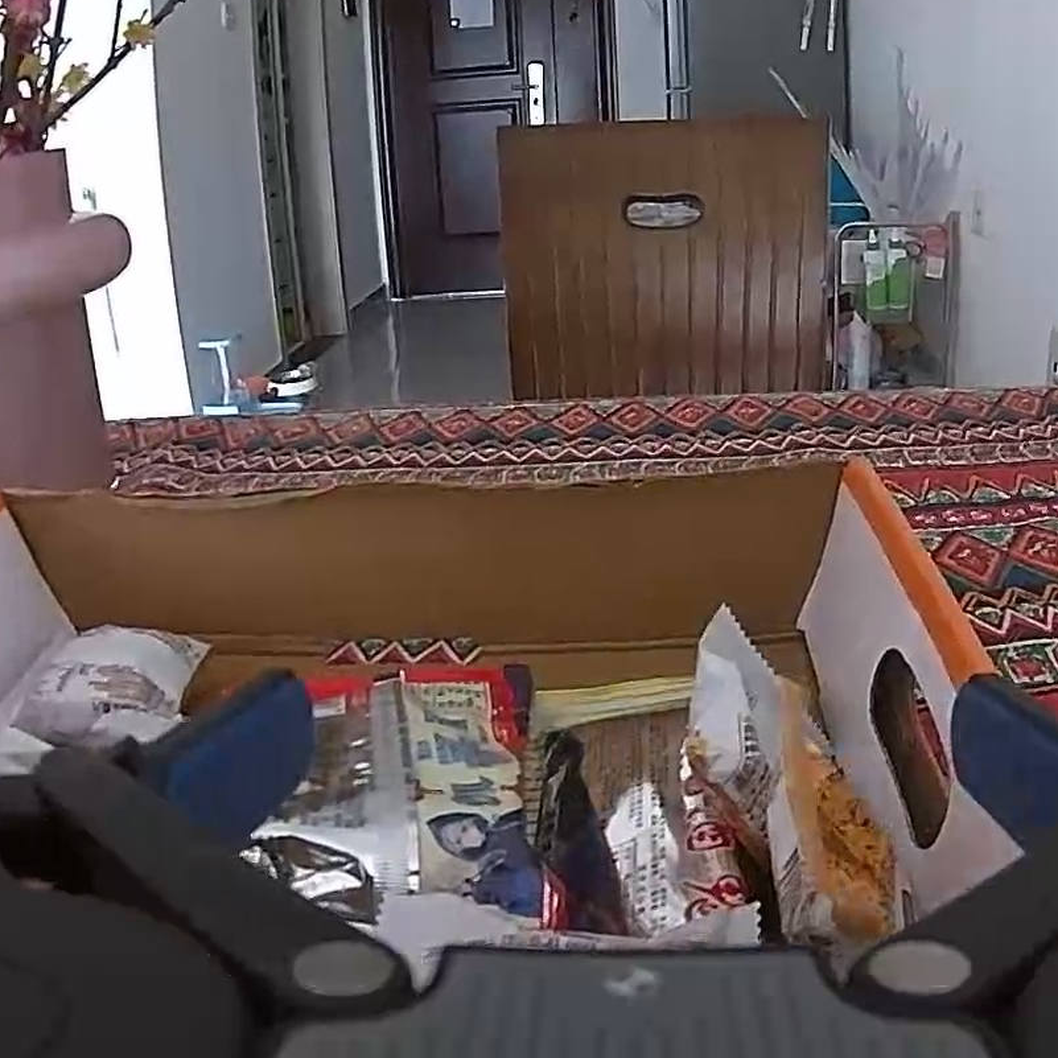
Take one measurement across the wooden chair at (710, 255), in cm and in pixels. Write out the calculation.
Physical size ≈ 38.1 cm
Edge pixels: (503, 262), (829, 252)
Size in pixels = √((829 − 503)² + (262 − 252)²) = 326 px
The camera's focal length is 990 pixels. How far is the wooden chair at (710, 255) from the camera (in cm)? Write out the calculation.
Distance = focal length × physical size ÷ size in pixels = 990 × 38.1 ÷ 326 = 115.7 cm
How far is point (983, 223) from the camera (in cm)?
175.6
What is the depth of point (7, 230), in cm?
41.4
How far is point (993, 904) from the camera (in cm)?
6.3
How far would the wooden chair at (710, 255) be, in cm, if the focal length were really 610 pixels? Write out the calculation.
Distance = focal length × physical size ÷ size in pixels = 610 × 38.1 ÷ 326 = 71.3 cm
